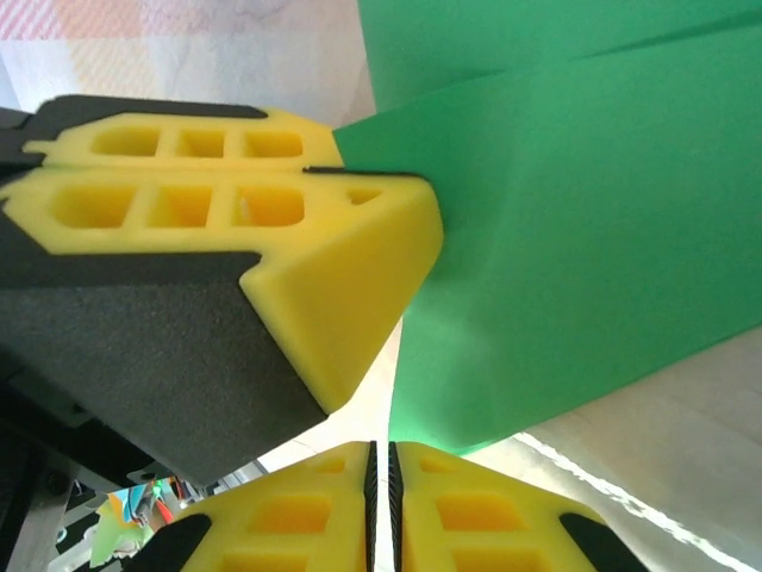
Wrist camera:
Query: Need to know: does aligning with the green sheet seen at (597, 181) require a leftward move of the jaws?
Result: No.
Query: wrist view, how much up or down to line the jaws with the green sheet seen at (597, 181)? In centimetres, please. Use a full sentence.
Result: To bring the jaws onto the green sheet seen at (597, 181) vertically in the wrist view, the gripper should travel 5.7 cm up.
